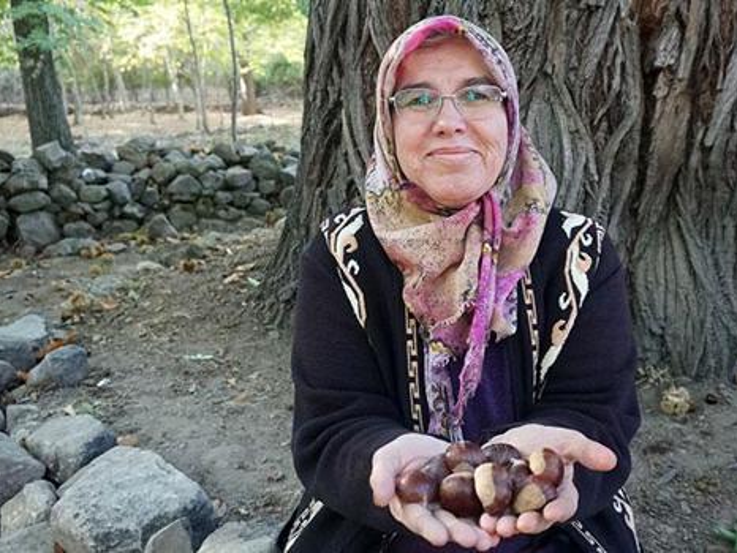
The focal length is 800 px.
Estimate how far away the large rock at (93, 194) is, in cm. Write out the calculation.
Endpoints: (78, 194), (108, 194)
True size ≈ 23.9 cm
Size in the image = 108 - 78 = 30 px
Distance from the camera = focal length · true size / size in the image = 800 · 23.9 / 30 = 637.3 cm
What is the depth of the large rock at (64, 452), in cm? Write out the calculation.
Endpoints: (40, 461), (99, 419)
True size ≈ 25.8 cm
Size in the image = √((99 - 40)² + (461 - 419)²) = 72 px
Distance from the camera = focal length · true size / size in the image = 800 · 25.8 / 72 = 286.7 cm
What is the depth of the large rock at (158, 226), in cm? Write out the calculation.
Endpoints: (144, 229), (176, 229)
True size ≈ 26.3 cm
Size in the image = 176 - 144 = 32 px
Distance from the camera = focal length · true size / size in the image = 800 · 26.3 / 32 = 657.5 cm
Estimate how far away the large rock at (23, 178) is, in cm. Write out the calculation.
Endpoints: (4, 184), (48, 184)
True size ≈ 33.9 cm
Size in the image = 48 - 4 = 44 px
Distance from the camera = focal length · true size / size in the image = 800 · 33.9 / 44 = 616.4 cm
